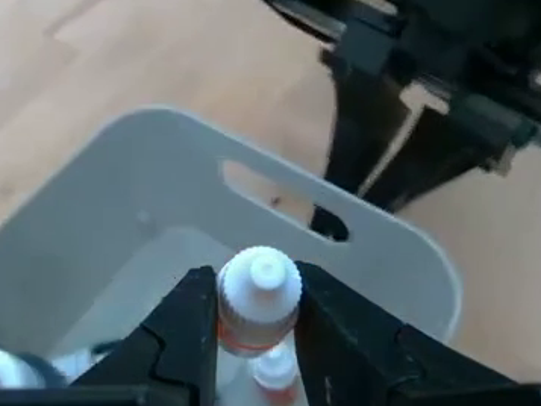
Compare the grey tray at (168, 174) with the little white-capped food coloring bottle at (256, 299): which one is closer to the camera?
Looks like the little white-capped food coloring bottle.
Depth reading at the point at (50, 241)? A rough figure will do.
18 centimeters.
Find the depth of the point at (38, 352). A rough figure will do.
Its depth is about 20 centimeters.
